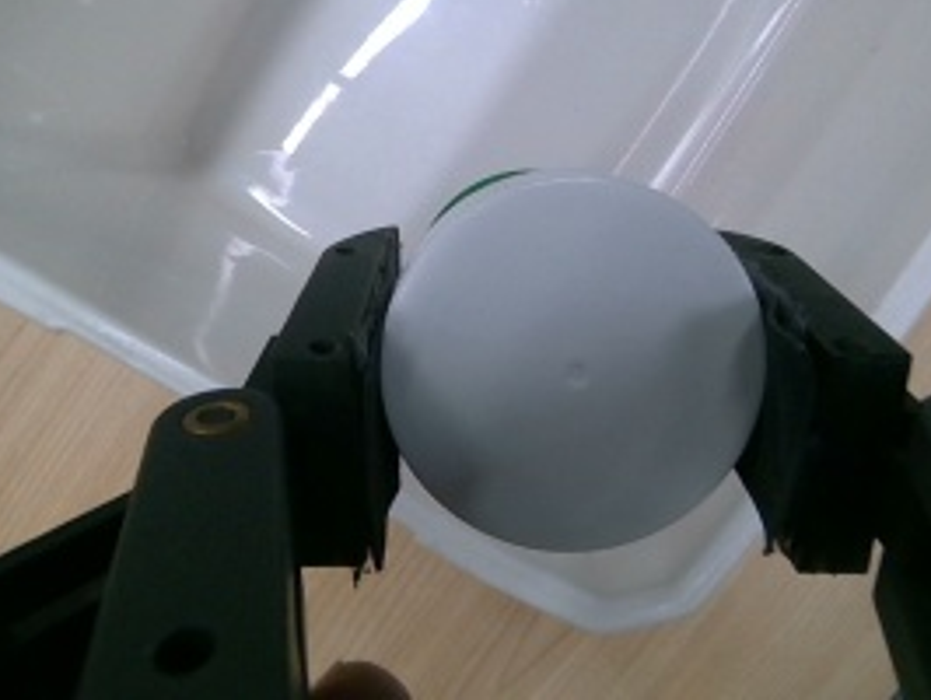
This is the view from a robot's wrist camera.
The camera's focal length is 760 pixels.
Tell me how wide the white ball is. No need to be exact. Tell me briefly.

About 4 cm across.

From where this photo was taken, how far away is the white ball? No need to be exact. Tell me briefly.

Approximately 9 cm.

